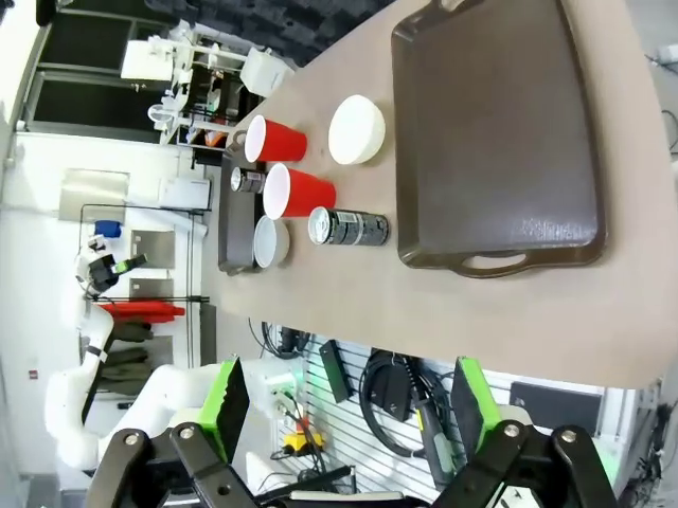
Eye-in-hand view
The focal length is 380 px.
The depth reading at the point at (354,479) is 0.764m.
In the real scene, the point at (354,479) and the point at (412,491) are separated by 0.137m, point to point.
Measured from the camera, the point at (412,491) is 0.699m away.
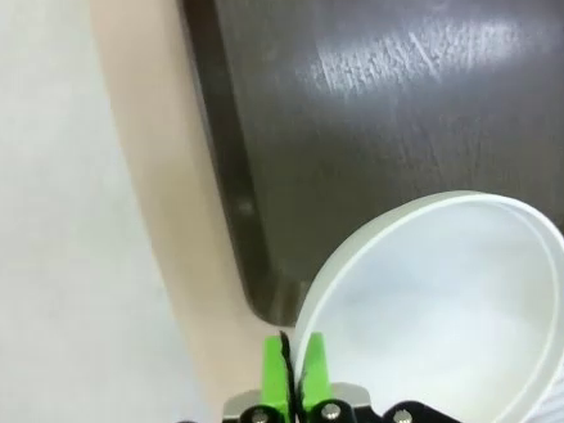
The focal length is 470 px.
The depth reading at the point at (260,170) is 0.296m.
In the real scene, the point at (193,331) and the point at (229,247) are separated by 0.074m, point to point.
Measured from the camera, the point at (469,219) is 0.158m away.
